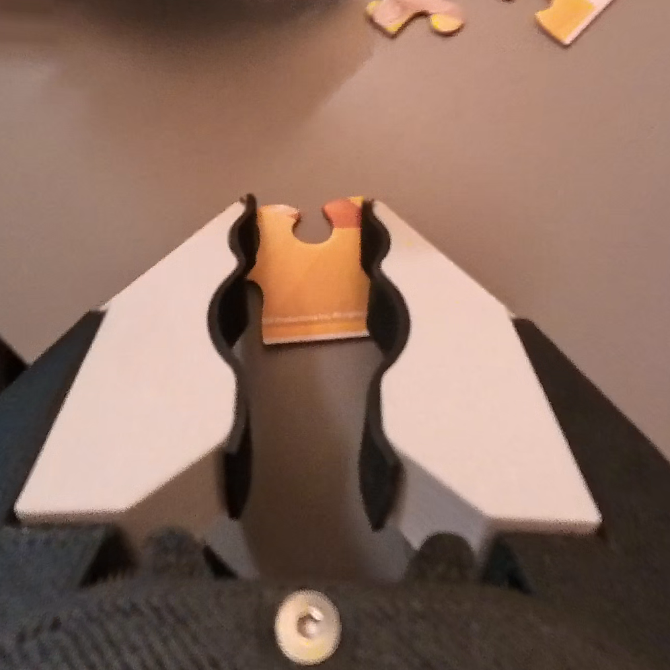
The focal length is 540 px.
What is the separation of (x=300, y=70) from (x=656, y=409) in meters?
0.14

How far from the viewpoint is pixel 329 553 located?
15.2cm

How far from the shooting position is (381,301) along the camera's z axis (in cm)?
10.6

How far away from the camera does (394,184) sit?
0.510ft

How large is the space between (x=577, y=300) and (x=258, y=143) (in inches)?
4.02

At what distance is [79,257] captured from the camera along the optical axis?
15.4 centimetres

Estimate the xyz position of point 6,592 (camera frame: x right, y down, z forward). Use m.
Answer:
(-0.034, 0.026, 0.059)

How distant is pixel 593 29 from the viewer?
0.517 feet

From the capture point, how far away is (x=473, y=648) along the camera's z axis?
0.05 metres

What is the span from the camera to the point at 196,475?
71mm

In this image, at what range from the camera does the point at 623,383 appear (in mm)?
154

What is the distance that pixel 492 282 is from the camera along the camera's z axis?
155mm

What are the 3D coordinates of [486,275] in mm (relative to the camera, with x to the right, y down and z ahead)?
(43, -18, 155)

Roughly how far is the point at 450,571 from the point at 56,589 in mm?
41

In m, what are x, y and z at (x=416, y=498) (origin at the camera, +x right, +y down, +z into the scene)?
(0.010, 0.020, 0.075)
